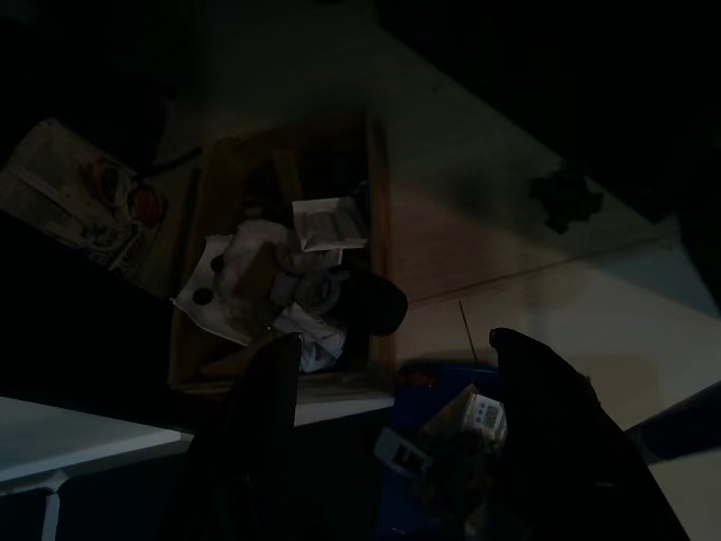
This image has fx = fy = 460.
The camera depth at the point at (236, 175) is 0.842 meters.
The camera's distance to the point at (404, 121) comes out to 0.893 meters.
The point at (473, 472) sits 0.551 meters from the camera.
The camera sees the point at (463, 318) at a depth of 0.699 meters.
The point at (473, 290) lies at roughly 0.713 meters from the camera.
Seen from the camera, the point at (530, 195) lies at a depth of 0.756 meters.
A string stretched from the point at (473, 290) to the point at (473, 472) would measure 0.269 meters.
